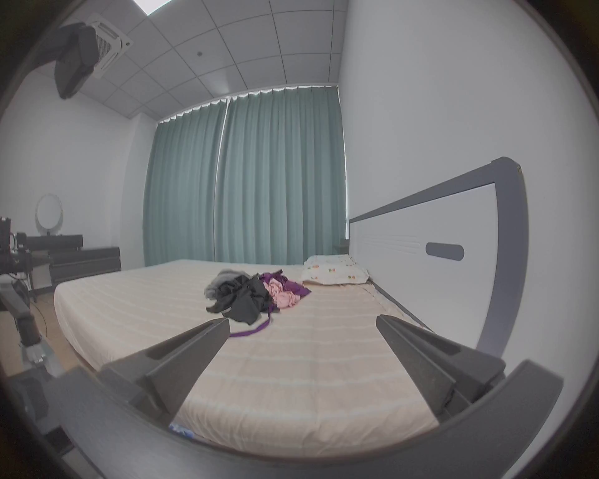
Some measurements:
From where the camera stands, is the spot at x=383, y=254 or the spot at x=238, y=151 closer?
the spot at x=383, y=254
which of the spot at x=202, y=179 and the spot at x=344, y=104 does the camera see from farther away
the spot at x=202, y=179
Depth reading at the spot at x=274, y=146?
about 1.92 m
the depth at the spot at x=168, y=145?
about 2.07 m
